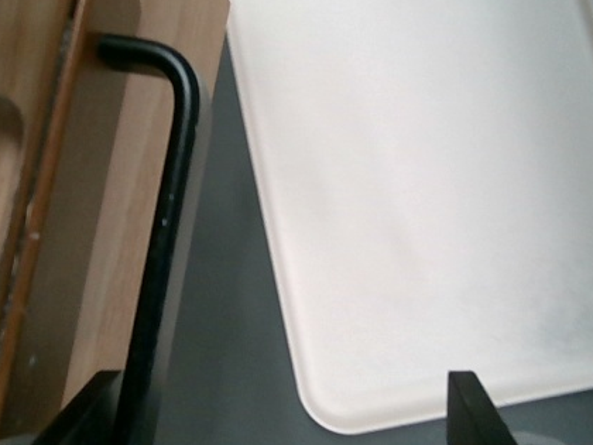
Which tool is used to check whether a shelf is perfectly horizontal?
A spirit level

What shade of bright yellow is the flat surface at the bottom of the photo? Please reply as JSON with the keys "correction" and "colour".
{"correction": "The surface is not bright yellow", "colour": "dark grey"}

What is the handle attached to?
The handle is on a piece of wooden furniture.

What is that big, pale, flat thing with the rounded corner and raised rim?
A white tray

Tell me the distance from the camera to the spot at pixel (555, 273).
382 mm

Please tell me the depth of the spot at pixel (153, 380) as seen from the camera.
132 mm

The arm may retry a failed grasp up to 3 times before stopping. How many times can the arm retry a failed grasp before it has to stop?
It can retry up to 3 times.

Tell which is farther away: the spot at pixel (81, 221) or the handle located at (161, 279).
the spot at pixel (81, 221)

